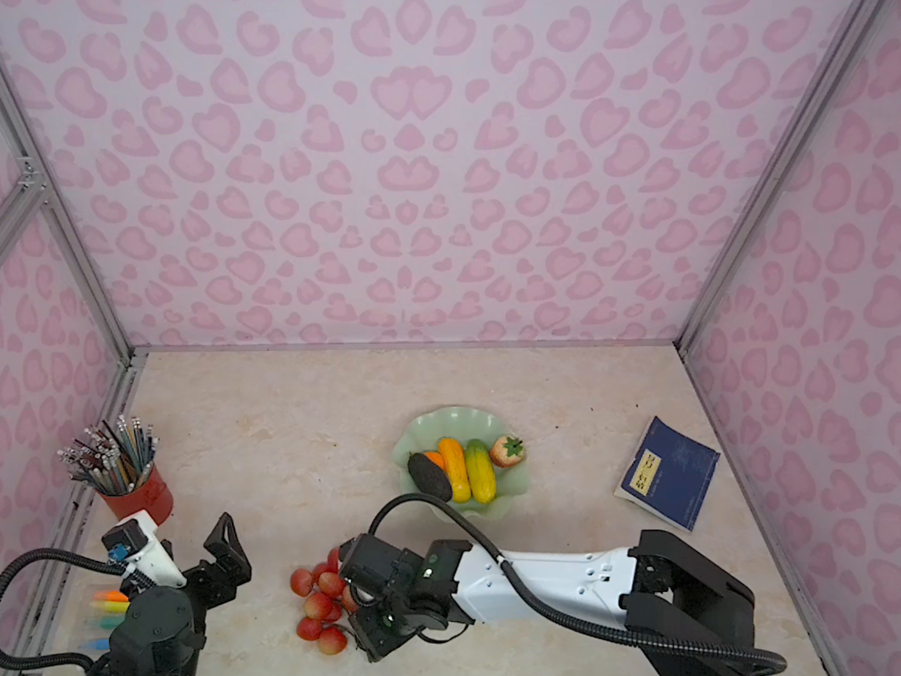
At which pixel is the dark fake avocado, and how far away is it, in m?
(422, 469), 0.965 m
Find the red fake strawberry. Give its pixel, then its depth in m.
(508, 450), 0.964 m
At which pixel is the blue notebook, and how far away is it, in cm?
(671, 471), 102.5 cm
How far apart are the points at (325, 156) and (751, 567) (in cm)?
94.6
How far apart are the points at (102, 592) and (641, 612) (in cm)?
77.5
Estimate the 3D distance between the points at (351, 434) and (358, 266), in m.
0.320
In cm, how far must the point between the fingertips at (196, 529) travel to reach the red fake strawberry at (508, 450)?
50.4
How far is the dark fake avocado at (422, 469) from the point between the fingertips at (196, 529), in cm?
38.3
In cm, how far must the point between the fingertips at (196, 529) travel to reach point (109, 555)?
15.5
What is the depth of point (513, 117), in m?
0.920
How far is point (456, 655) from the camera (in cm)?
84.1
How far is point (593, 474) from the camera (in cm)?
104.0
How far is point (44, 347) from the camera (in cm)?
100.6
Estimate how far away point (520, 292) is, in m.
1.174
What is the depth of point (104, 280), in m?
1.137
